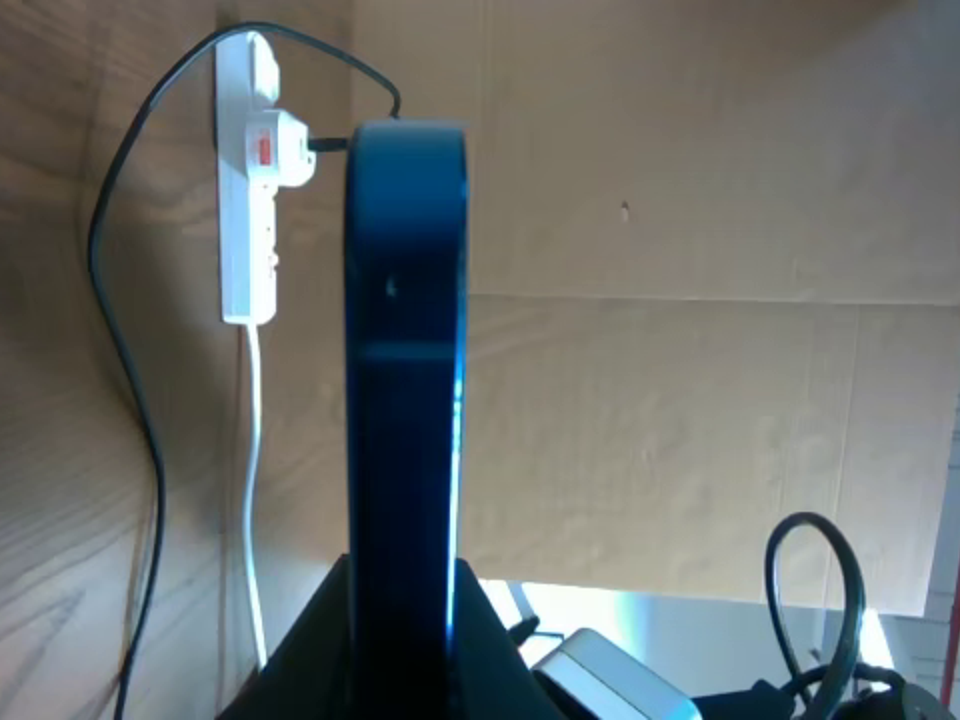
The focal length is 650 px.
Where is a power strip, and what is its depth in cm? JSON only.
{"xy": [261, 133], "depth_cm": 43.9}
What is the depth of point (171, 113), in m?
0.392
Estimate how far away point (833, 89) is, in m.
0.784
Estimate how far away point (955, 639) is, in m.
3.279
